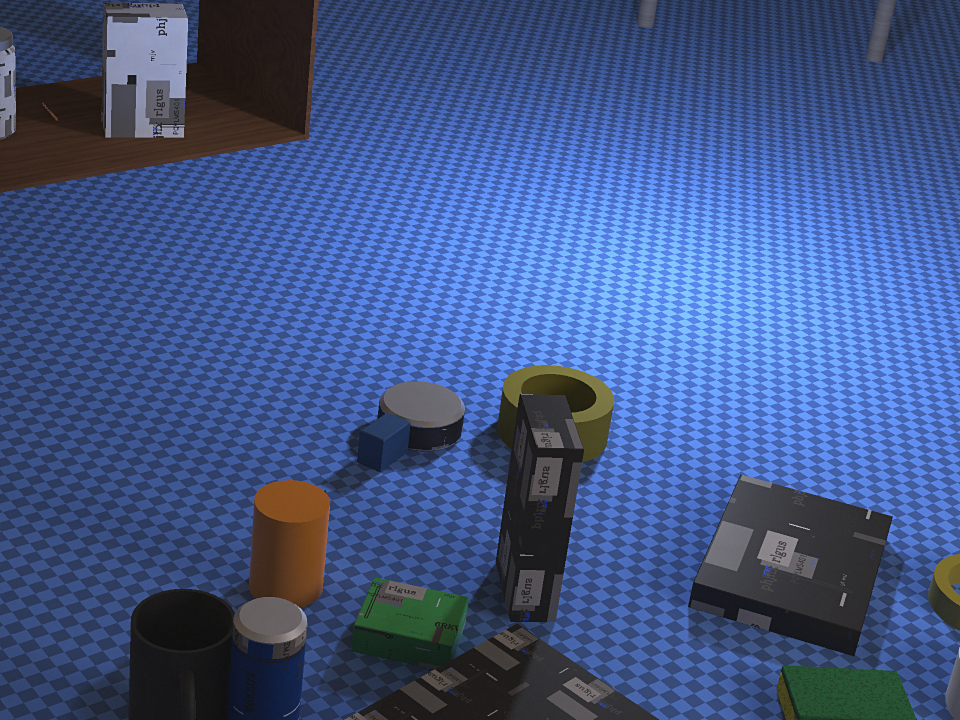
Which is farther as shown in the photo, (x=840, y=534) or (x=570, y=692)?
(x=840, y=534)

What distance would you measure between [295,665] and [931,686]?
1.867ft

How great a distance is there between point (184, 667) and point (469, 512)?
44.0 cm

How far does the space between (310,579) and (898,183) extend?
130.7 cm

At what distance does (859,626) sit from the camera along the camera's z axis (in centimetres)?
156.2

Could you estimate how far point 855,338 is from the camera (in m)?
2.101

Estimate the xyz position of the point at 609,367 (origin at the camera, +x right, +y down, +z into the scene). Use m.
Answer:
(0.140, 0.008, 1.974)

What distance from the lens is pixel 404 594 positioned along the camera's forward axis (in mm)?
1528

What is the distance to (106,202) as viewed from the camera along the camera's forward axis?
2.192 meters

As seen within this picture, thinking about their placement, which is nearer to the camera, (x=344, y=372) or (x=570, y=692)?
(x=570, y=692)

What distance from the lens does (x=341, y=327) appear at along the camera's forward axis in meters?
1.984

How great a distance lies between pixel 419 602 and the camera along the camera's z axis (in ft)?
4.989

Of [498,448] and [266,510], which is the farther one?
[498,448]

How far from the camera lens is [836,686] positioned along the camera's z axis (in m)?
1.488

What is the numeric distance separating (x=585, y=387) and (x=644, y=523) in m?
0.184

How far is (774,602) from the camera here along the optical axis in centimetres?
157.9

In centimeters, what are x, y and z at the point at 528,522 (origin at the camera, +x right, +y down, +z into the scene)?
(4.0, 13.5, 150.8)

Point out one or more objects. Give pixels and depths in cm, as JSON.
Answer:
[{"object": "block", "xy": [383, 442], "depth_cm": 172.1}, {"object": "cylinder", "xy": [289, 542], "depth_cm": 150.5}]
